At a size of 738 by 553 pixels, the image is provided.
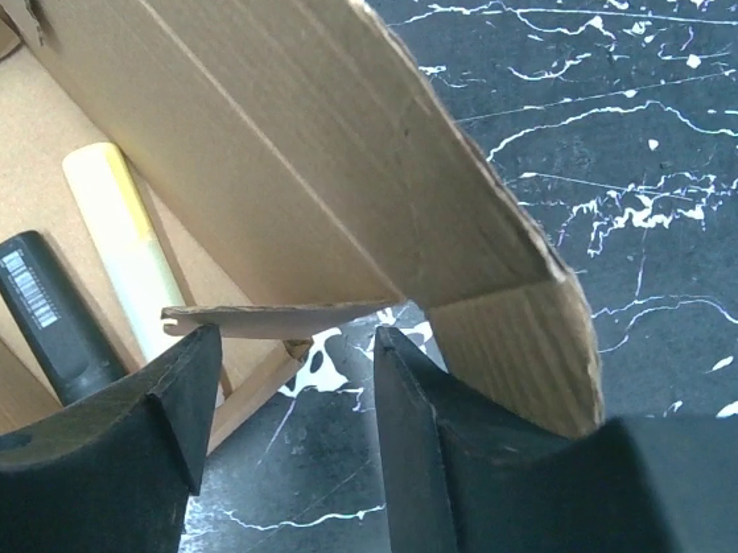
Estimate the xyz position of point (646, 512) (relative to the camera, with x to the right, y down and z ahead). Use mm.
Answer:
(16, 14, 35)

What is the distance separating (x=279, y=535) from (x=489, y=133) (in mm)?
200

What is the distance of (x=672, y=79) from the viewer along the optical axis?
0.926 feet

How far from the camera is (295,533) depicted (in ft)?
0.77

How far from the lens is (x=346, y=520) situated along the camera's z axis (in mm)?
236

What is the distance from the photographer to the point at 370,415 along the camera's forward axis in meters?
0.24

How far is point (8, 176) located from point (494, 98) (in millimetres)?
224

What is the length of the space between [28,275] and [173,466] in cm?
16.7

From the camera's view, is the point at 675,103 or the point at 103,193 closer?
the point at 103,193

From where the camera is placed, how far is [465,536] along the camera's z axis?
6.3 cm

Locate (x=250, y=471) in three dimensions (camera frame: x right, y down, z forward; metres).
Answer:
(-0.050, 0.082, 0.237)

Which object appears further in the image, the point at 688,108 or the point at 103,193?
the point at 688,108

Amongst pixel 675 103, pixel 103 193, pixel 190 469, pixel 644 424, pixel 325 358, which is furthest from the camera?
pixel 675 103

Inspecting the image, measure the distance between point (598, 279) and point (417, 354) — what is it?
169 mm

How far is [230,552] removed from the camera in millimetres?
230

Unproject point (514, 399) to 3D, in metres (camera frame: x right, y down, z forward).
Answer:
(0.026, 0.022, 0.105)

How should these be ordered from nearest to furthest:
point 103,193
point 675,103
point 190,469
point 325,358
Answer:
point 190,469, point 103,193, point 325,358, point 675,103

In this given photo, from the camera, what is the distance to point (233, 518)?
233 mm

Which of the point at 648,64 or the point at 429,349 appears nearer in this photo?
the point at 429,349

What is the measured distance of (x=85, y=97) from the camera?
218mm

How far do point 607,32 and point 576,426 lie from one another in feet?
0.83

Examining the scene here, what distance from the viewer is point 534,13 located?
285 mm

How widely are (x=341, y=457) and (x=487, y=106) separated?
0.569ft
